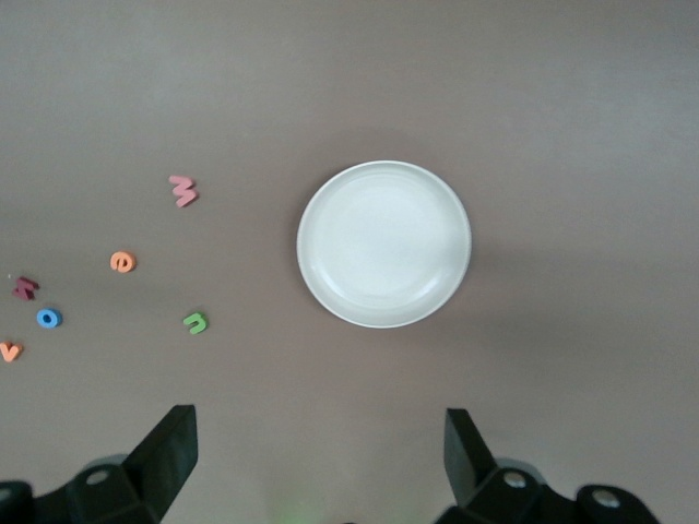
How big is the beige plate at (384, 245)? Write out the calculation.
Physical size ~ 20.1 cm
Edges: (296, 244), (471, 244)
Size in pixels = 471 - 296 = 175 px
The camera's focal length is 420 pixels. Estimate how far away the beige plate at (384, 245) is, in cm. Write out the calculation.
Depth = focal length * physical size / size in pixels = 420 * 20.1 / 175 = 48.2 cm
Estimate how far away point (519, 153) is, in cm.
48.5
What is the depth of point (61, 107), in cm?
46.8
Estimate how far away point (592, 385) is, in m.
0.562
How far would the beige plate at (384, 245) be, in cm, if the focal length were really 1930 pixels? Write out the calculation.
Depth = focal length * physical size / size in pixels = 1930 * 20.1 / 175 = 221.7 cm
